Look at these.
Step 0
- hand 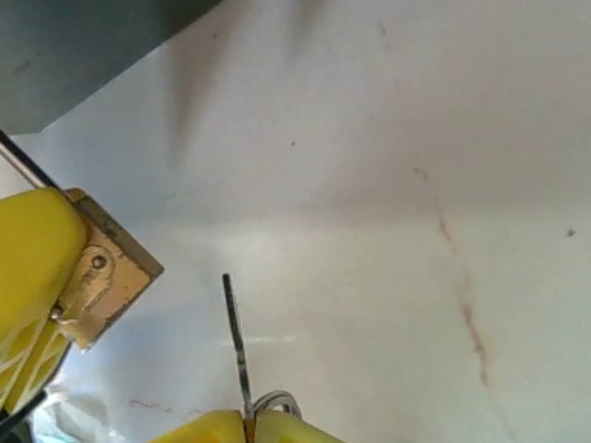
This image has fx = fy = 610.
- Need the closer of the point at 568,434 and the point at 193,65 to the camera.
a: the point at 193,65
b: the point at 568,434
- b: the point at 568,434
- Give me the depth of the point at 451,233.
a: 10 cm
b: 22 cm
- a: 10 cm
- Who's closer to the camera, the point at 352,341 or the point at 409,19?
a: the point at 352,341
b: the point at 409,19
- b: the point at 409,19
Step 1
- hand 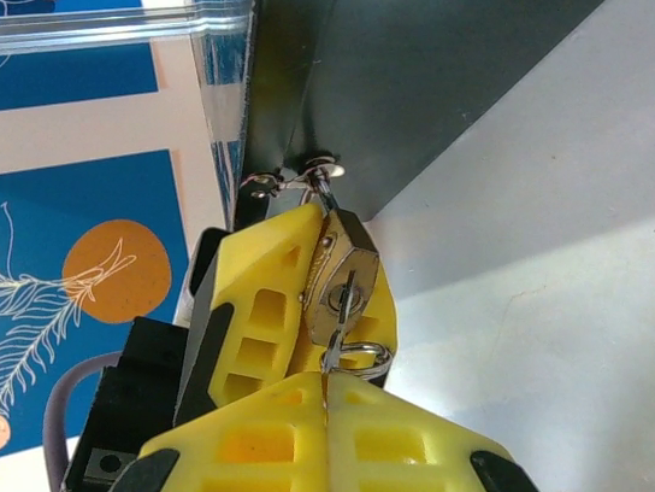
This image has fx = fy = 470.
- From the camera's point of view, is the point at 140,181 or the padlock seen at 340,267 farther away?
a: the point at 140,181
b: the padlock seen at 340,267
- a: the point at 140,181
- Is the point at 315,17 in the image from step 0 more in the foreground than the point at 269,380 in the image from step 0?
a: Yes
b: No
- a: Yes
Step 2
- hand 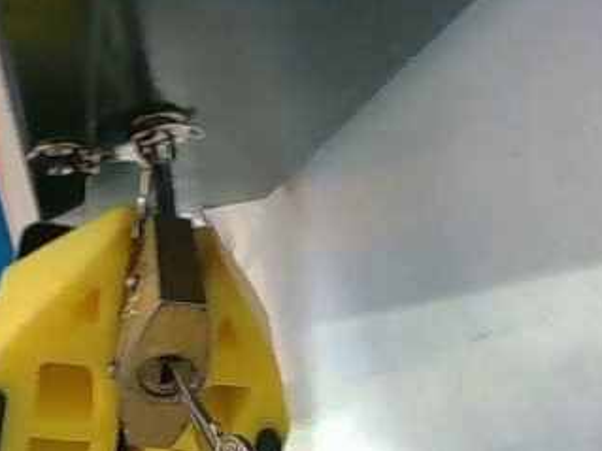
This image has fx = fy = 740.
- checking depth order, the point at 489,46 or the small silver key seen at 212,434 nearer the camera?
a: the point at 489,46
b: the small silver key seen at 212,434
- b: the small silver key seen at 212,434
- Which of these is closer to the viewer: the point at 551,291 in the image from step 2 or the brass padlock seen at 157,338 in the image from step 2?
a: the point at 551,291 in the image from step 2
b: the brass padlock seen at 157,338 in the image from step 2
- b: the brass padlock seen at 157,338 in the image from step 2
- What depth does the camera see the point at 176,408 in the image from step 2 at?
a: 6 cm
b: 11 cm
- b: 11 cm
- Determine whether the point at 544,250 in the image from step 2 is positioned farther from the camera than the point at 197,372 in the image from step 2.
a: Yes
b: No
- a: Yes
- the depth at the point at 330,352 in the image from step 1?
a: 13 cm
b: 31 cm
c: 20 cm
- a: 13 cm
